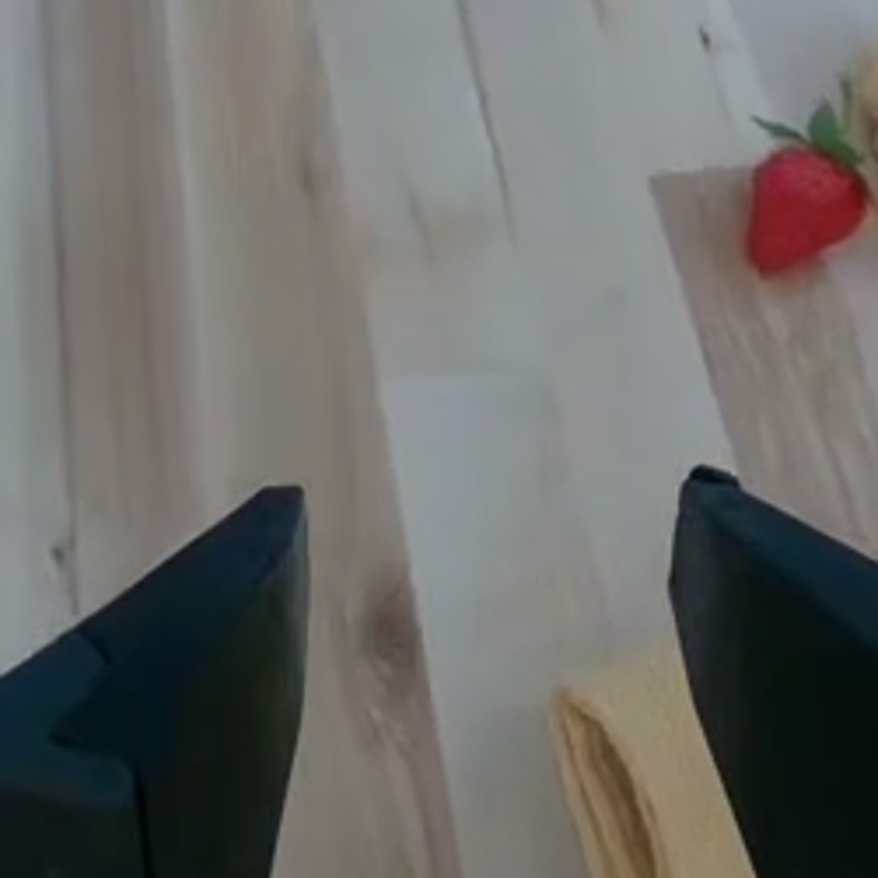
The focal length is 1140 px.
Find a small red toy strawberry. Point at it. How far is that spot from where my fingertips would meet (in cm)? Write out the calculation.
Where the fingertips would meet: at (483, 532), depth ≈ 11.0 cm
Small red toy strawberry: at (813, 197), depth ≈ 29.8 cm
Forward = object depth - fingertip depth = 29.8 - 11.0 = 18.8 cm
Right of the fingertips ≈ 10.4 cm
Down from the fingertips ≈ -5.5 cm
Distance = √(forward² + right² + down²) = √(18.8² + 10.4² + (-5.5)²) = 22.2 cm
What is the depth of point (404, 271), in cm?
30.2
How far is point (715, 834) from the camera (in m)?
0.22
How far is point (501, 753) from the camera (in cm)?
24.8
